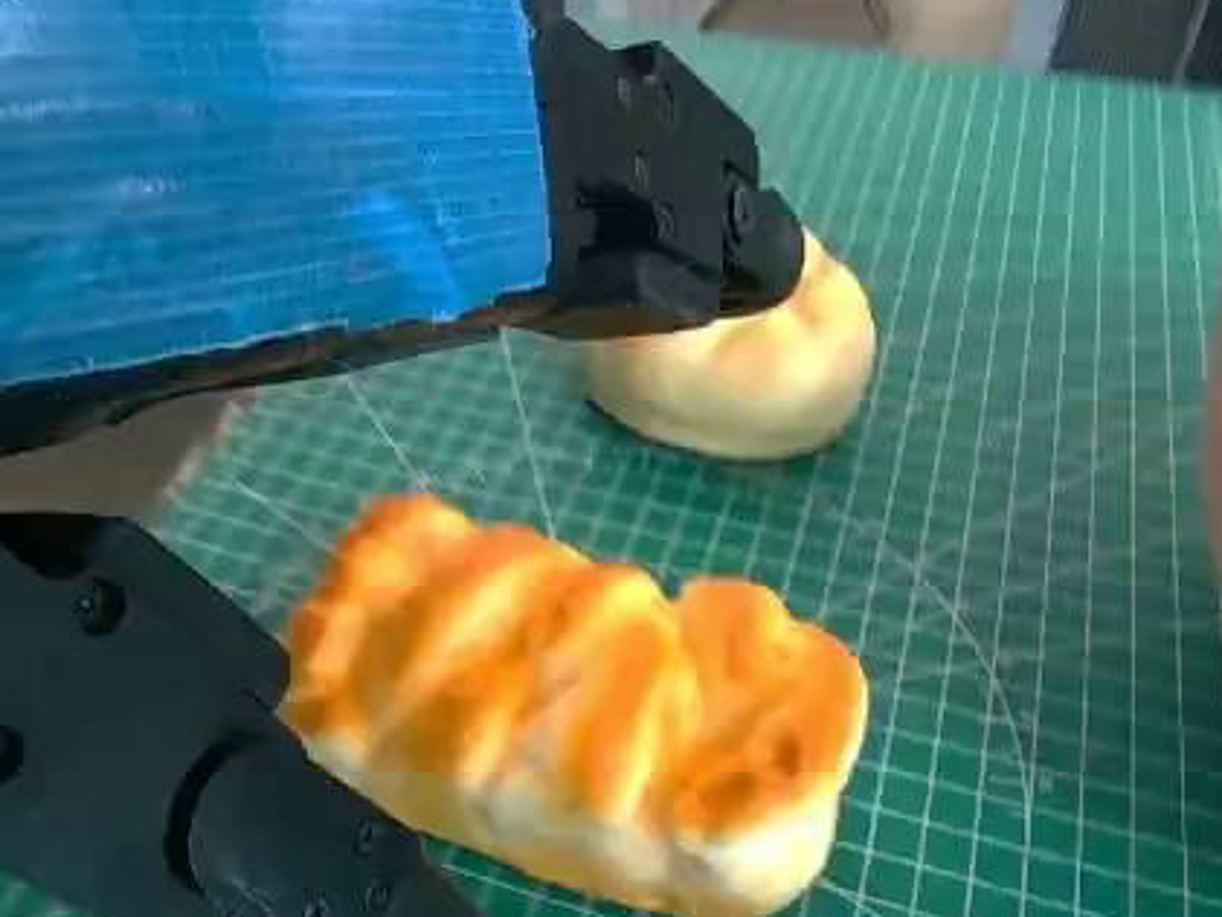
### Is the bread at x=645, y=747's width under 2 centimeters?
nope

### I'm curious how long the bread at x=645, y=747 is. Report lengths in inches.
roughly 4.1 inches

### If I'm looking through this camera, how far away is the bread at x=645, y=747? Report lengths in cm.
roughly 19.0 centimeters

